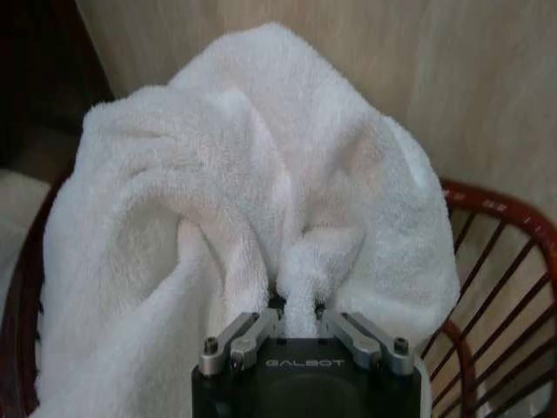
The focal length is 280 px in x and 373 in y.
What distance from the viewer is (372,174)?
0.185 metres

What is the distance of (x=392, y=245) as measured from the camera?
7.41 inches

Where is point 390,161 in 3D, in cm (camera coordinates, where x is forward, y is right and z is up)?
(18.2, 7.0, 2.5)

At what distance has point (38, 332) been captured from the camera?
19.2 cm

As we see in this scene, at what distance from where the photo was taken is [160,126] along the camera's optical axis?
18.4 cm

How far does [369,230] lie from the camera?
190 millimetres

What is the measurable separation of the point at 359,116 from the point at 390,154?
2.8cm

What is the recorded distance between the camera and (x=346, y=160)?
183mm

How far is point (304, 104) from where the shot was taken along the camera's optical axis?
0.622 feet

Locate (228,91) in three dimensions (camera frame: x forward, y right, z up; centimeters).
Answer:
(20.6, -3.9, 6.7)

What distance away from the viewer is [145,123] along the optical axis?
18.4 centimetres

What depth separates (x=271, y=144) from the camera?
0.198 meters

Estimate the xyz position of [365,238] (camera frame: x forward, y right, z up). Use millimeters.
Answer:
(191, 57, -12)
